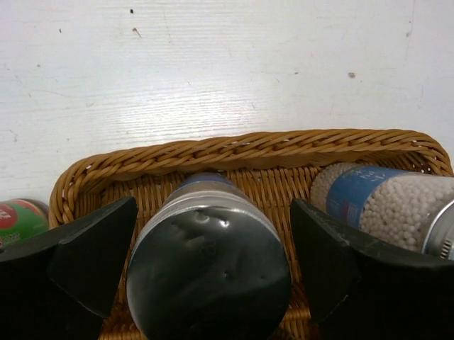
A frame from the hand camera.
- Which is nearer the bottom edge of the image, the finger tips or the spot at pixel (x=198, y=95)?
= the finger tips
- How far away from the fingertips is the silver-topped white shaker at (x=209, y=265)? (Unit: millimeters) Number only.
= 61
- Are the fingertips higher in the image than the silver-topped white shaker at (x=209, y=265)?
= yes
